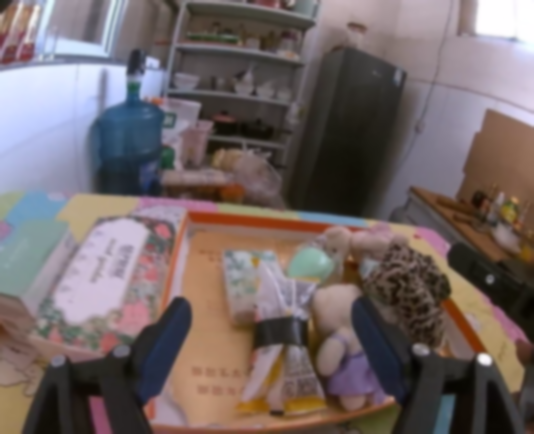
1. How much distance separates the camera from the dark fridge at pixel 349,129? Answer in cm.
167.7
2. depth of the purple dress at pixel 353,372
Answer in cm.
13.6
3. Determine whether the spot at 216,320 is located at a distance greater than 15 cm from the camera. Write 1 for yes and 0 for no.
1
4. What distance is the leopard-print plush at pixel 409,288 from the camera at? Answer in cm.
16.1
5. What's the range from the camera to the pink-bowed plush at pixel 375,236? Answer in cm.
25.2
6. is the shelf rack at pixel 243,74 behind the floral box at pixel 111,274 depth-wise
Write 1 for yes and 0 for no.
1
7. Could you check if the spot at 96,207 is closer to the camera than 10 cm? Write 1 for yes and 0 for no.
0
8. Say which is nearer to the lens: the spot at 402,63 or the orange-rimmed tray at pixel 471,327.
orange-rimmed tray at pixel 471,327
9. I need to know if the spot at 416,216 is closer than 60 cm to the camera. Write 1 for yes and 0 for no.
0
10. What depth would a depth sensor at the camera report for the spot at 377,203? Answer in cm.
207.7
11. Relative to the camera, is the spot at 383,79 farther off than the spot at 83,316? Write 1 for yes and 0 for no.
1
